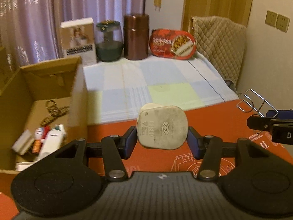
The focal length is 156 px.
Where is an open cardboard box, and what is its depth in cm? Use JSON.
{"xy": [52, 88], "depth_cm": 38.5}
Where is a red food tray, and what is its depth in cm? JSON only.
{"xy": [173, 44], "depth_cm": 66.7}
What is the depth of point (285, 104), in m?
0.70
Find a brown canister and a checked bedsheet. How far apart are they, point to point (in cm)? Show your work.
Brown canister: at (136, 36), depth ≈ 60.3 cm
Checked bedsheet: at (158, 76), depth ≈ 56.6 cm
Offset in the image plane ≈ 19.1 cm
Depth offset = 60.3 − 56.6 = 3.7 cm
Total distance = √(offset in the image plane² + depth offset²) = √(19.1² + 3.7²) = 19.5 cm
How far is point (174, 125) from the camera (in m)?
0.14
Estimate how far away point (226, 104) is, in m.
0.46
